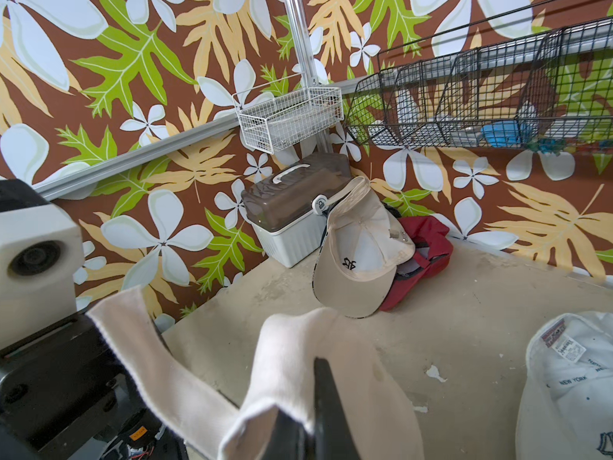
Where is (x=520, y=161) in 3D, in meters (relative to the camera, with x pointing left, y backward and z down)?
(-0.430, -0.517, -0.128)

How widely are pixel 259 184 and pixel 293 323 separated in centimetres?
71.0

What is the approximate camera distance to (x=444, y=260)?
1.701 ft

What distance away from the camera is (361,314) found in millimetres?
563

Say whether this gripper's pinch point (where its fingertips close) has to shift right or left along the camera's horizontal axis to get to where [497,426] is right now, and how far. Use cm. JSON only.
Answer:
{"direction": "right", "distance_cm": 26.2}

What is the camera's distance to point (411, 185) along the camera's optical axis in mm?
745

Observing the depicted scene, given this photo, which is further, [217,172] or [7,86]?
[217,172]

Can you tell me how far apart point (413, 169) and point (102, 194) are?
0.78m

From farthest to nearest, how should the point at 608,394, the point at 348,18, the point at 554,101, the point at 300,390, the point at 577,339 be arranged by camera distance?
the point at 348,18, the point at 554,101, the point at 577,339, the point at 608,394, the point at 300,390

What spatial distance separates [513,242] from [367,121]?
0.47 meters

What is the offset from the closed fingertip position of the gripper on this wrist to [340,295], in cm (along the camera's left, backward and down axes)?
(-7.6, -47.5, 8.4)

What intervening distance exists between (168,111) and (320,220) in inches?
18.53

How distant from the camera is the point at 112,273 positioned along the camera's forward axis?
64.1cm

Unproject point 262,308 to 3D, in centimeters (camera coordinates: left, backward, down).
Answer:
(11.5, -67.2, 19.0)

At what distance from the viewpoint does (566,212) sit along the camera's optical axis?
0.50m

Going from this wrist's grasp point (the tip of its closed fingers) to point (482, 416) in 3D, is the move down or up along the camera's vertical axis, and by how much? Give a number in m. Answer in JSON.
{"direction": "down", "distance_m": 0.198}

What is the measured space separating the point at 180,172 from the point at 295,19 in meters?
0.53

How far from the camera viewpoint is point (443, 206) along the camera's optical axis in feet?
2.29

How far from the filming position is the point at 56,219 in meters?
0.12

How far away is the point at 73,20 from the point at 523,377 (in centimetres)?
98.5

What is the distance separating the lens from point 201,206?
738 mm

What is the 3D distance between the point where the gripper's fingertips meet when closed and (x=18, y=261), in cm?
13.6

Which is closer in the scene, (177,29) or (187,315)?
(177,29)

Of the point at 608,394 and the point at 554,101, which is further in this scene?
the point at 554,101

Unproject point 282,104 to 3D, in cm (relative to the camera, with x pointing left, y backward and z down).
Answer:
(7.3, -78.0, -35.6)

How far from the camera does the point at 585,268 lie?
0.52m

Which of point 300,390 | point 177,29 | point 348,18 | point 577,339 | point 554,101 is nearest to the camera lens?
point 300,390
